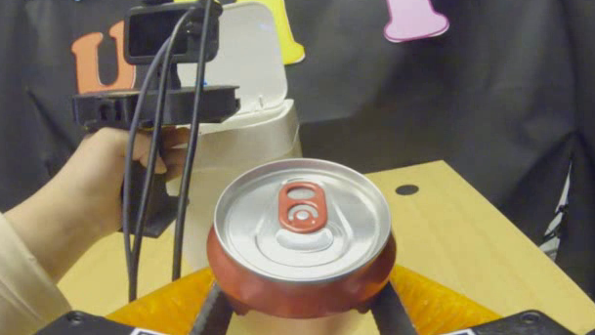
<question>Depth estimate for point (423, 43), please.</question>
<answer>~25.6 in</answer>
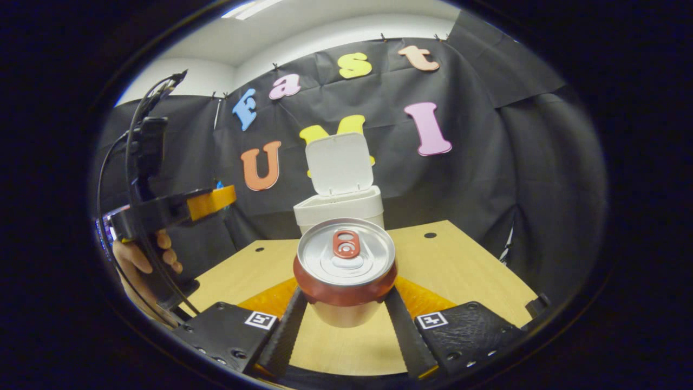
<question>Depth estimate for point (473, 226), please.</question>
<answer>~27.5 in</answer>
